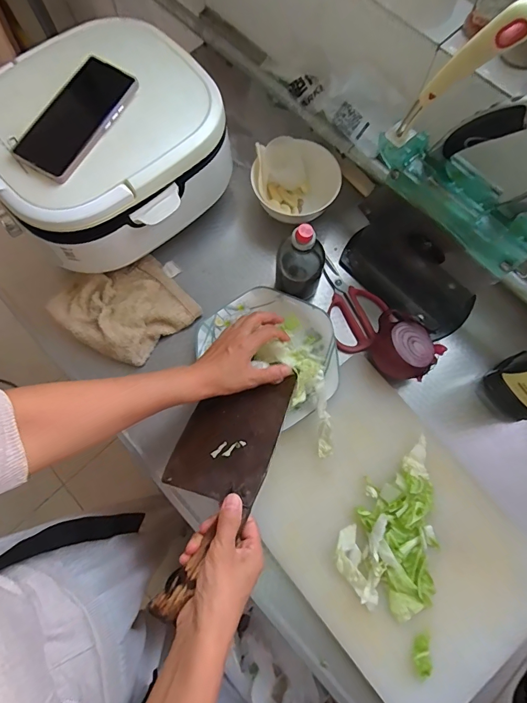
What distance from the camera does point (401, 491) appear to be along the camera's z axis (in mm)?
517

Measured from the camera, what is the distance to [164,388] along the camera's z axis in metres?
0.441

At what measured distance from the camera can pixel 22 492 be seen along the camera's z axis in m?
1.271

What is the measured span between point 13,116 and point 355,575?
722 mm

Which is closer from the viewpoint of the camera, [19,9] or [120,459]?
[19,9]

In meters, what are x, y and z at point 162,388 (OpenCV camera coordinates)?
(-0.112, 0.041, 0.440)

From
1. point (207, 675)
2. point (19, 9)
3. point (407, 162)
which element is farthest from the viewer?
point (19, 9)

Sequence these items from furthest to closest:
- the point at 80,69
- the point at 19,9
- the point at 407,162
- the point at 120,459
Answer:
the point at 120,459 → the point at 19,9 → the point at 80,69 → the point at 407,162

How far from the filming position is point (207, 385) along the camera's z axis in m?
0.475

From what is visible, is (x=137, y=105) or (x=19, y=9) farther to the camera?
(x=19, y=9)

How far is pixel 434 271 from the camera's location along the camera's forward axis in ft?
2.037

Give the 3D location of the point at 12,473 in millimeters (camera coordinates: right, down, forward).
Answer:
(-206, 100, 325)

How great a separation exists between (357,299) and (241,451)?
312 millimetres

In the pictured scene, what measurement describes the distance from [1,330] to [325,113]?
1.527 meters

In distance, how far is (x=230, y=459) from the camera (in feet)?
1.493

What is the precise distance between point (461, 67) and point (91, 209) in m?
0.415

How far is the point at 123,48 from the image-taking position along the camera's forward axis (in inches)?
20.96

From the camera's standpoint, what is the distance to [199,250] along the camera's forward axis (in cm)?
67.1

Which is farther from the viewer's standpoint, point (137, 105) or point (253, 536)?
point (137, 105)

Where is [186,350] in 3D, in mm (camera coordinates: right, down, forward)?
(-119, -2, 617)

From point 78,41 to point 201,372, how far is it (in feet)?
1.586

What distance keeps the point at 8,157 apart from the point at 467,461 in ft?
2.483

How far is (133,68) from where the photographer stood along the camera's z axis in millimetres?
517
